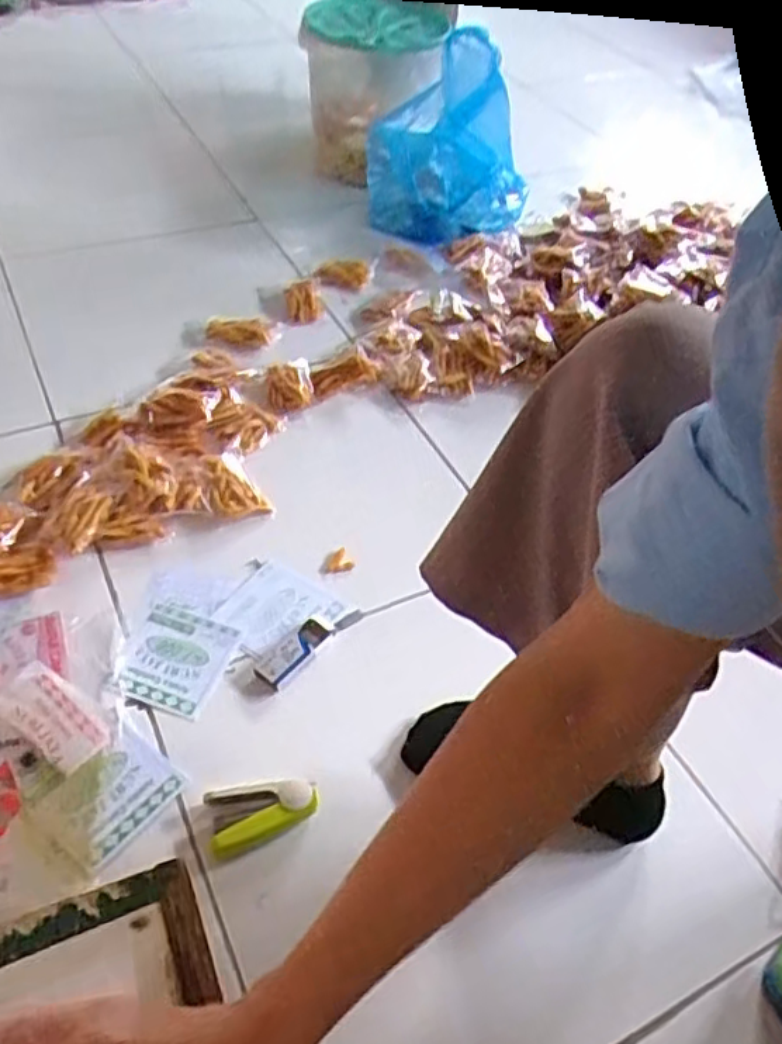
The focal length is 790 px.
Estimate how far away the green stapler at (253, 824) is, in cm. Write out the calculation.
Opposite edges: (205, 807), (315, 786)
Actual size ≈ 8.6 cm
Apparent size = √((315 − 205)² + (807 − 786)²) = 112 px
Depth = focal length × actual size ÷ apparent size = 790 × 8.6 ÷ 112 = 60.7 cm
